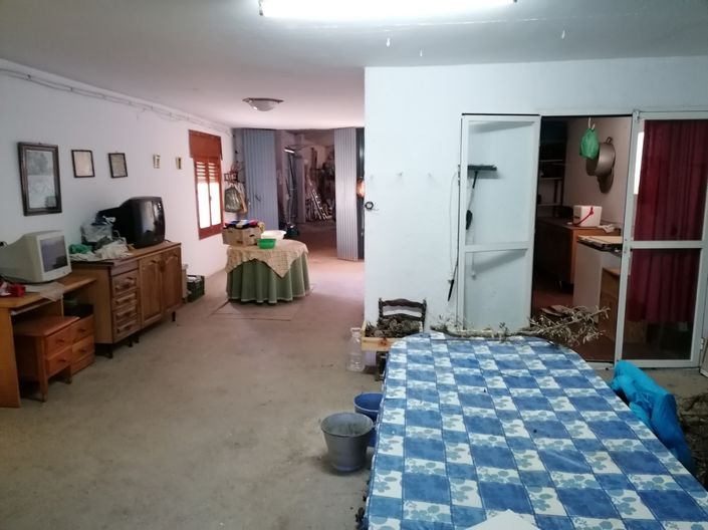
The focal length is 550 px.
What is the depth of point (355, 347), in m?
4.547
